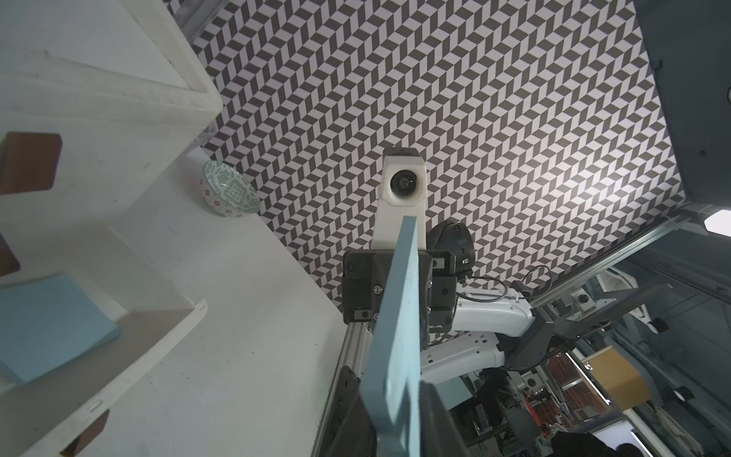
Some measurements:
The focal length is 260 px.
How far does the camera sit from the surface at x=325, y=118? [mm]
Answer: Looks like 624 mm.
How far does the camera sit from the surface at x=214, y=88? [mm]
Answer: Looks like 242 mm.
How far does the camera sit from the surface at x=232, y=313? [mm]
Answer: Looks like 429 mm.
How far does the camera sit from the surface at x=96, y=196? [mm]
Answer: Looks like 212 mm.
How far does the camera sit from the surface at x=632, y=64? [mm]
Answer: Looks like 575 mm.
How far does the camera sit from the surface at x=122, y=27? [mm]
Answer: Looks like 198 mm.
